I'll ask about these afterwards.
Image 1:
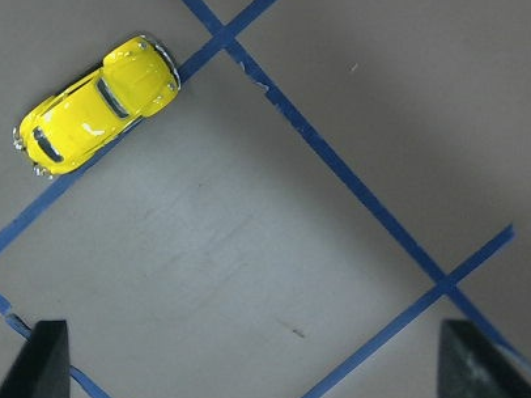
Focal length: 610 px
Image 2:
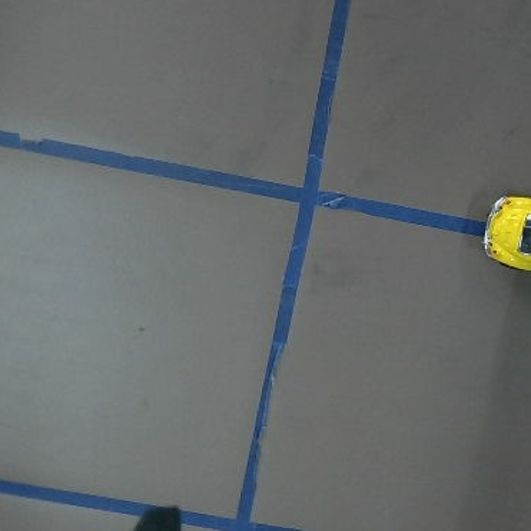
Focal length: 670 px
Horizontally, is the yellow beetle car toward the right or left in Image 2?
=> right
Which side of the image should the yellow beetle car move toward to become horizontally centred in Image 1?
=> right
